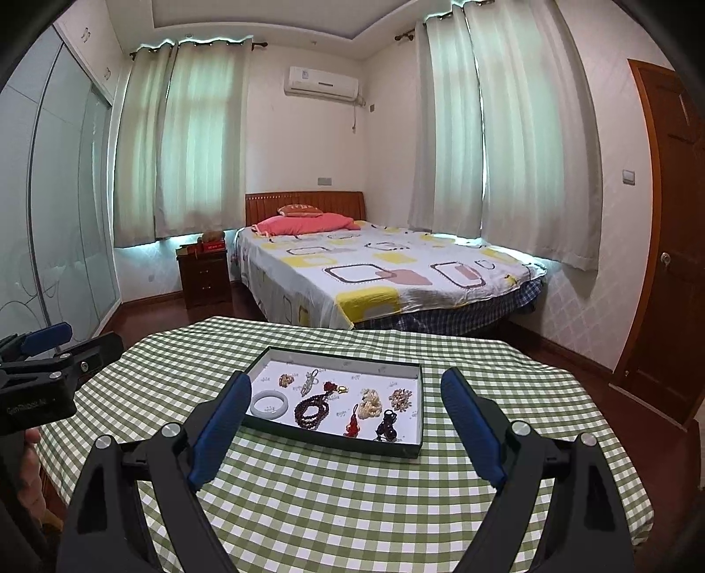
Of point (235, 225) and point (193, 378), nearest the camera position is point (193, 378).
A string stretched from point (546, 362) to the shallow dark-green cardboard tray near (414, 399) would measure 4.6 ft.
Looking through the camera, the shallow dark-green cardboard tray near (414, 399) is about 1.5 ft away.
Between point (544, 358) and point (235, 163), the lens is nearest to point (544, 358).
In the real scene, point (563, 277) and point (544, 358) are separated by 1.7 ft, point to point.
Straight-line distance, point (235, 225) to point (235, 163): 2.0 ft.
